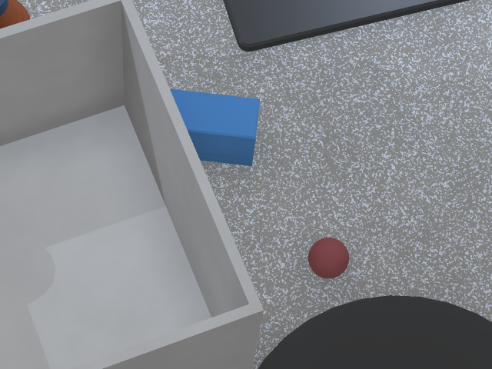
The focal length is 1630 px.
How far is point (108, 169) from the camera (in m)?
1.290
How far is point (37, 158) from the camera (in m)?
1.290
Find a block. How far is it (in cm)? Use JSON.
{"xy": [220, 125], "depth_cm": 125.5}
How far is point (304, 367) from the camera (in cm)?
122.3
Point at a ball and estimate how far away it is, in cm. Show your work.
Position in the image: (328, 257)
Endpoints: (308, 258), (348, 258)
Size in pixels = 348 − 308 = 40 px
Actual size ≈ 3.1 cm
Depth = focal length × actual size / size in pixels = 1630 × 3.1 / 40 = 126.3 cm
